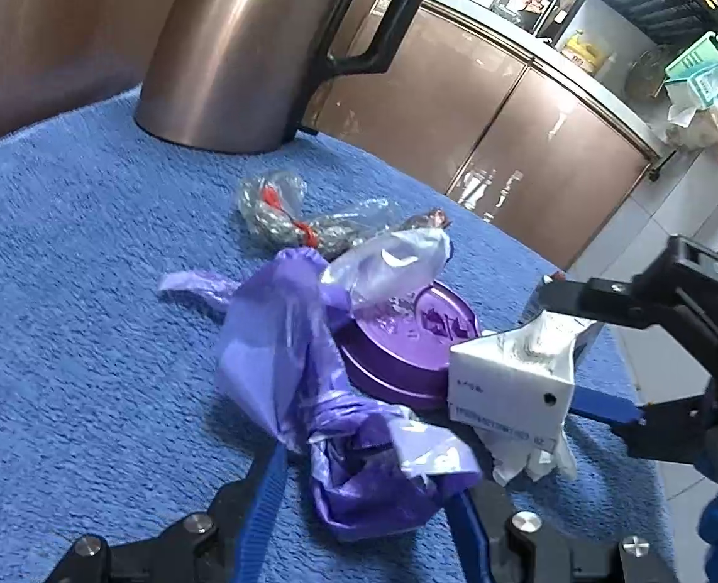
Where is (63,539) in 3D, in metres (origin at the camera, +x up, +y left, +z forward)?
(-0.068, 0.088, 0.070)

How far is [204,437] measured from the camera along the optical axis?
0.12 meters

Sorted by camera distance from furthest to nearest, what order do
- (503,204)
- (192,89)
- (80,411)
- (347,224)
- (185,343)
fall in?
1. (503,204)
2. (192,89)
3. (347,224)
4. (185,343)
5. (80,411)

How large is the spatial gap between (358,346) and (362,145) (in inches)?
41.68

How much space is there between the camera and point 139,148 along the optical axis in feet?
0.78

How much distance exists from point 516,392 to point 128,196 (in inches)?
8.95

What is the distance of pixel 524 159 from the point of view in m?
0.98

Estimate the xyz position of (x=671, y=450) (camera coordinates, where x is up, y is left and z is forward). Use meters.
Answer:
(-0.082, -0.180, 0.151)

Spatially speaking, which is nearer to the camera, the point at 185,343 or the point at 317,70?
the point at 185,343

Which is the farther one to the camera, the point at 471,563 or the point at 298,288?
the point at 298,288

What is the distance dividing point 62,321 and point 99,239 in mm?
56

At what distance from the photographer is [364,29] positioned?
2.982ft

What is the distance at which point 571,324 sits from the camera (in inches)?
6.17

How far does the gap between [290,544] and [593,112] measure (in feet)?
3.80

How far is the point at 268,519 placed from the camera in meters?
0.09

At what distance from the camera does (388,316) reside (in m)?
0.17

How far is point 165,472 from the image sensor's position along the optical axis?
10.2 cm
